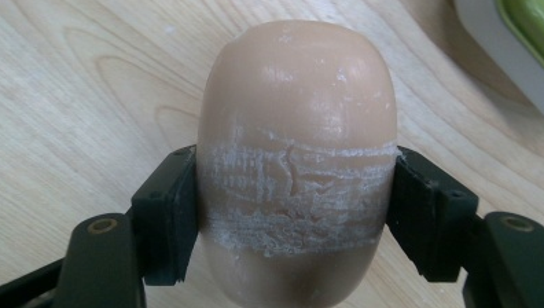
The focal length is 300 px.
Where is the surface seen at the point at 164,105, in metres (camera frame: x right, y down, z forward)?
(-0.046, -0.021, 0.128)

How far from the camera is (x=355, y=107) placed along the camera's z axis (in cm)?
7.1

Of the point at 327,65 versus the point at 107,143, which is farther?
the point at 107,143

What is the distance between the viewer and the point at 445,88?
130mm

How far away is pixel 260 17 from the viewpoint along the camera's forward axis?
0.119 metres

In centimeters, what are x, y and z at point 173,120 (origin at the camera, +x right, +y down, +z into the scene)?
(-4.2, -1.5, 13.0)

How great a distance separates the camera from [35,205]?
0.138 m

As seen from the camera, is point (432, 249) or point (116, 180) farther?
point (116, 180)

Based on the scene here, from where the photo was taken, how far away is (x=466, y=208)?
0.222 feet

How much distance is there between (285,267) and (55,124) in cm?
11.7

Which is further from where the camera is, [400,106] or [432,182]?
[400,106]

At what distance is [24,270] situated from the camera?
0.146 m

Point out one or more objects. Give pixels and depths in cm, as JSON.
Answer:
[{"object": "wooden counter", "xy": [72, 80], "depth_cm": 12.4}, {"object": "green plastic soap dish", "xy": [532, 39], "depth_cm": 9.8}]

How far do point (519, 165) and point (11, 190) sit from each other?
9.36 inches

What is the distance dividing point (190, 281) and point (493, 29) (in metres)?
0.170

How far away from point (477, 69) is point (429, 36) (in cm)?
2.7

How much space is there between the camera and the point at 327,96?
69mm

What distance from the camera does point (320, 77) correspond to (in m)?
0.069
